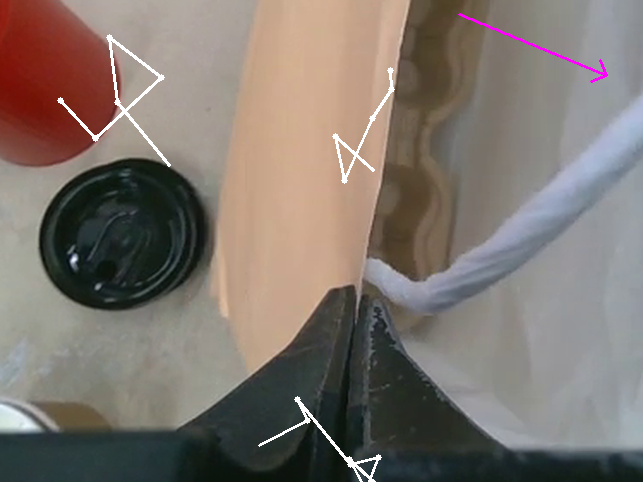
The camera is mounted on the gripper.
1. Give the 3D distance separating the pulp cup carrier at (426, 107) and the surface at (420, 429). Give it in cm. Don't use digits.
Nineteen centimetres.
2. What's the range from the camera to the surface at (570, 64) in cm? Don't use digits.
Twenty-one centimetres.
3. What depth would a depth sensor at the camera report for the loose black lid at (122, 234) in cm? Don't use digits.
Forty-two centimetres.
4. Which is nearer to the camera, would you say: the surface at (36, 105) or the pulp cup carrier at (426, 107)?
The pulp cup carrier at (426, 107).
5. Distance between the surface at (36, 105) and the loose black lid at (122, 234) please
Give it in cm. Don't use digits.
Nine centimetres.
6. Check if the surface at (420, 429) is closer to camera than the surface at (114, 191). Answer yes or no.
Yes.
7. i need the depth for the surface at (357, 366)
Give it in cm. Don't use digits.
Ten centimetres.
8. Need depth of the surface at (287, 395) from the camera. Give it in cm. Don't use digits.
Nine centimetres.
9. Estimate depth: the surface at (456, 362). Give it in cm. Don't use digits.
Twenty-eight centimetres.
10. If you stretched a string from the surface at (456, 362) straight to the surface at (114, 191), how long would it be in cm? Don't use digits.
Twenty-five centimetres.
